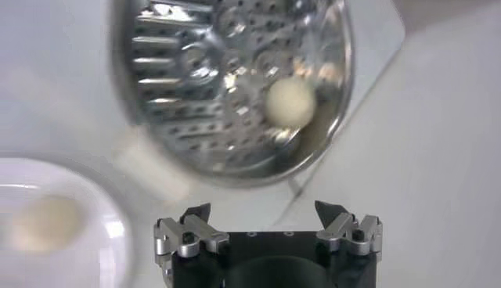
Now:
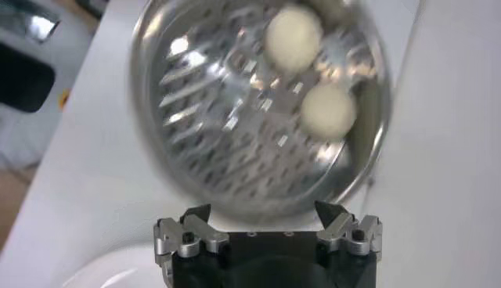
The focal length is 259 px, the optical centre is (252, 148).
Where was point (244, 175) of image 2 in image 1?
[193, 127]
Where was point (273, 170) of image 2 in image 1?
[222, 134]
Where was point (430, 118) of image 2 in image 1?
[364, 154]
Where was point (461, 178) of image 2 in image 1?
[370, 207]
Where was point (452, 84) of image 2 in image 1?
[389, 133]
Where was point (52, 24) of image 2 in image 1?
out of view
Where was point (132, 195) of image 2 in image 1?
[60, 109]
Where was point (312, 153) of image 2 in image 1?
[262, 135]
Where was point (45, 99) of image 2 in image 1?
out of view
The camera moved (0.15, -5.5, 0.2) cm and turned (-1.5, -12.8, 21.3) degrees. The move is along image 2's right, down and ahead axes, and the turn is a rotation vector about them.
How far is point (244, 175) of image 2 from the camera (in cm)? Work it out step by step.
In image 1: (193, 127)
Lens distortion: small
Without the rotation = (193, 127) rotated by (1.5, 12.8, -21.3) degrees = (246, 133)
Disparity in y = 133 - 175 = -42 px
Pixels from centre = 133 - 148 = -15 px
Depth = (focal length * move down - pixels from centre * move ahead) / disparity = (259 * (-5.5) - (-15) * 0.2) / (-42) = (-1424.5 - (-3)) / (-42) = -1421.5 / (-42) = 33.8 cm
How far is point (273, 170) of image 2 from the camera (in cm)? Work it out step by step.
In image 1: (222, 134)
Lens distortion: small
Without the rotation = (222, 134) rotated by (1.5, 12.8, -21.3) degrees = (274, 129)
Disparity in y = 129 - 170 = -41 px
Pixels from centre = 129 - 148 = -19 px
Depth = (focal length * move down - pixels from centre * move ahead) / disparity = (259 * (-5.5) - (-19) * 0.2) / (-41) = (-1424.5 - (-3.8)) / (-41) = -1420.7 / (-41) = 34.7 cm
